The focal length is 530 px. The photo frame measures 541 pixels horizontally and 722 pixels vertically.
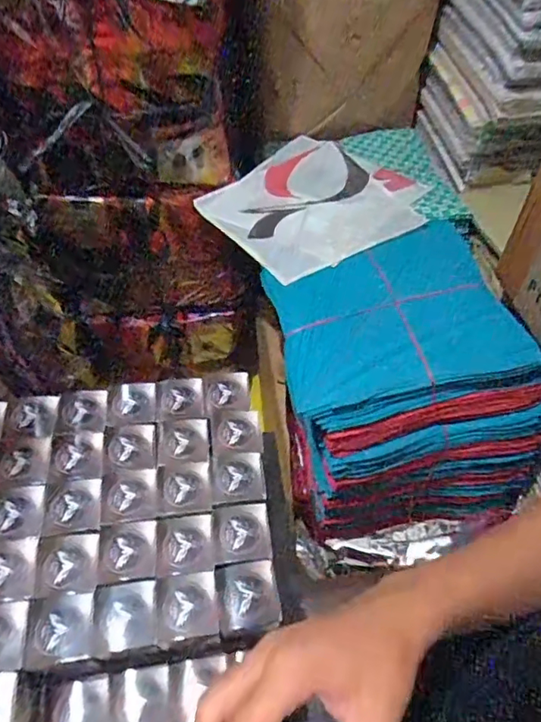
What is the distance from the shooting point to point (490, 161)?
1.03 meters

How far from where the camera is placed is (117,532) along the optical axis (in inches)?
22.07

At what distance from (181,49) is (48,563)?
0.83 metres

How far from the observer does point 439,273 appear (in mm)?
1017

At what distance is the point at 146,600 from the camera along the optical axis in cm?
52.1

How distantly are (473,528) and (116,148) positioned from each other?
100.9 centimetres

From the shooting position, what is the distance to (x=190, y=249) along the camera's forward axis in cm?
124.5

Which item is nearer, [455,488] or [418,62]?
[455,488]

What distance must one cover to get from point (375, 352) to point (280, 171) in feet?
1.58

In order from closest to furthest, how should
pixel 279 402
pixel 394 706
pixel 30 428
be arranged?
pixel 394 706 < pixel 30 428 < pixel 279 402

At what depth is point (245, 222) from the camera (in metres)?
1.02

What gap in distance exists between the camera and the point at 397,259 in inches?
38.87

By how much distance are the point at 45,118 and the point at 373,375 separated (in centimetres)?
76.4

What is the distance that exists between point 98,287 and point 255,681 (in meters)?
1.21

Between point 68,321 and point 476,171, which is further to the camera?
point 68,321

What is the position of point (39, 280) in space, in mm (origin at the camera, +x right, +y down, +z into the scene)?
(-586, -204, 1347)

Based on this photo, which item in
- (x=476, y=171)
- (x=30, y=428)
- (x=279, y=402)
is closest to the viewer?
(x=30, y=428)

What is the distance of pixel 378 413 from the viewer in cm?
78.4

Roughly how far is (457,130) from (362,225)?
0.861 ft

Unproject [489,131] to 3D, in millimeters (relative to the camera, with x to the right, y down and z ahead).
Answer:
(397, -416, 966)

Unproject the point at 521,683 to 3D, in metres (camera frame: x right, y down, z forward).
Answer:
(0.166, 0.213, 0.351)

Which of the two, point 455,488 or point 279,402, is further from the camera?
point 279,402

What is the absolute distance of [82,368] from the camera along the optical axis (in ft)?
5.07
